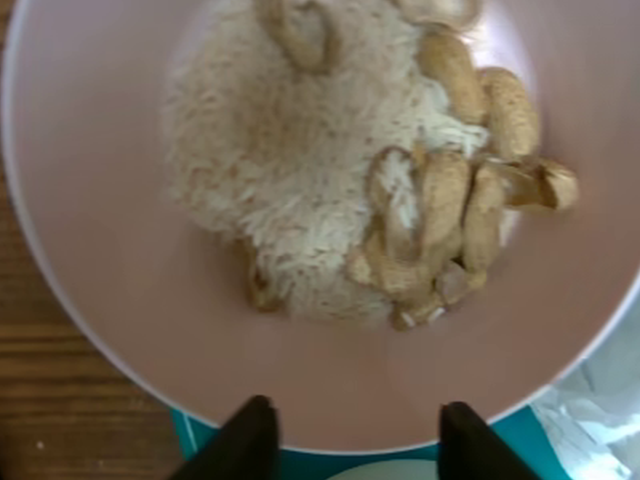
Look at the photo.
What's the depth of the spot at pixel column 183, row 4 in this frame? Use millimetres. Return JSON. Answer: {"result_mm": 119}
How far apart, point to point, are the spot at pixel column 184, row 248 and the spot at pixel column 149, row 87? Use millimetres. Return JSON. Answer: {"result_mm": 40}
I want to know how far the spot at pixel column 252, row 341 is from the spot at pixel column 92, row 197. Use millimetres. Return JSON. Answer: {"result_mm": 50}
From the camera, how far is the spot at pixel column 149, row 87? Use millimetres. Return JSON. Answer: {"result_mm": 125}
